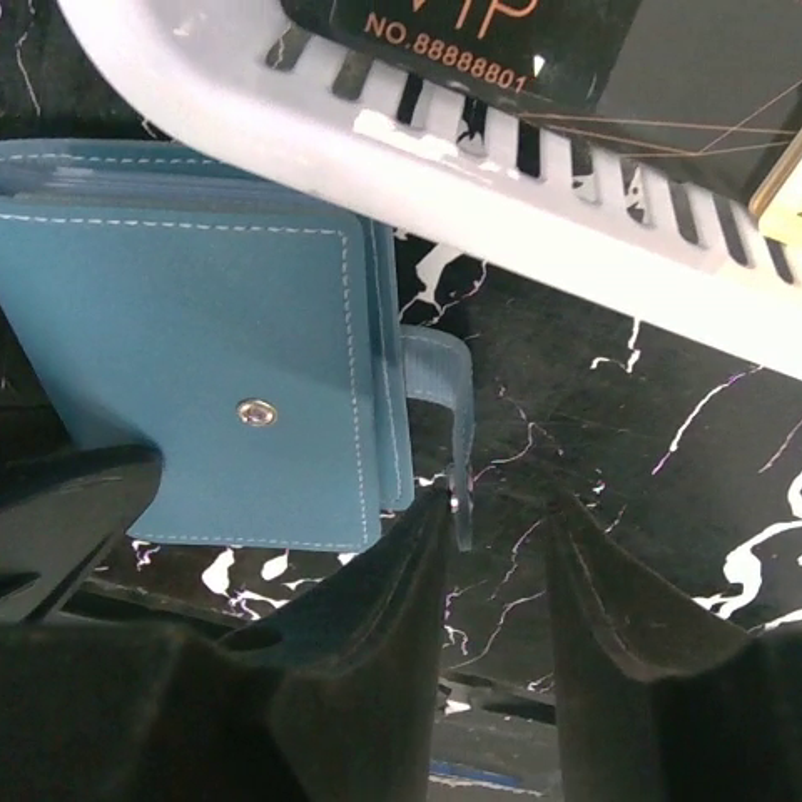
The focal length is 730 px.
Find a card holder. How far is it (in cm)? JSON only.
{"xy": [194, 284], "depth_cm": 13.4}
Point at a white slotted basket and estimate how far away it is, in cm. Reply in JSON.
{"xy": [756, 299], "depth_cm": 11.3}
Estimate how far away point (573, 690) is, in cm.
9.1
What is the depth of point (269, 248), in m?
0.13
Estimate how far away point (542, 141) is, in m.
0.12
